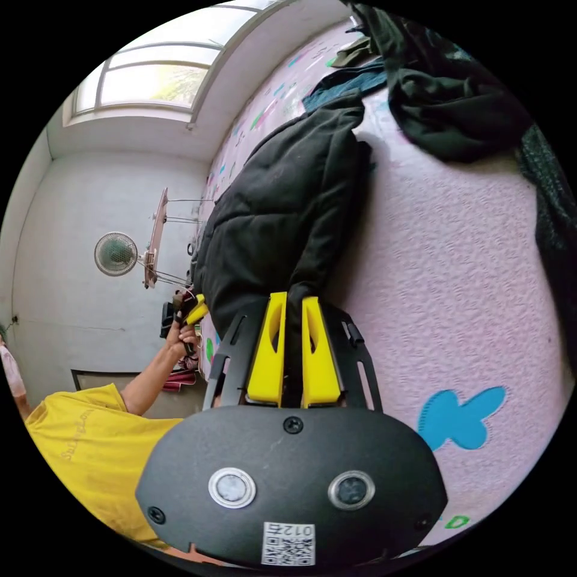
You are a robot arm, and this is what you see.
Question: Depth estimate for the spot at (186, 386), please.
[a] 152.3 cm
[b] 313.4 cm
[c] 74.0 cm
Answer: a

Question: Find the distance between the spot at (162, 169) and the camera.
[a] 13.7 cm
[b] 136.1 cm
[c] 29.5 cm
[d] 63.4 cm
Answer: b

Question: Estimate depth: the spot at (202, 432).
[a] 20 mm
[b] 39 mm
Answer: b

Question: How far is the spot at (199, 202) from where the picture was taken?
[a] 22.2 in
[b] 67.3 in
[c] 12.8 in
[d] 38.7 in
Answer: b

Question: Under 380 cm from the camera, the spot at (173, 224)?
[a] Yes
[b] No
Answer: a

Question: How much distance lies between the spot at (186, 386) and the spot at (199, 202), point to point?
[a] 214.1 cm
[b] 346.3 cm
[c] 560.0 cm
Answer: a

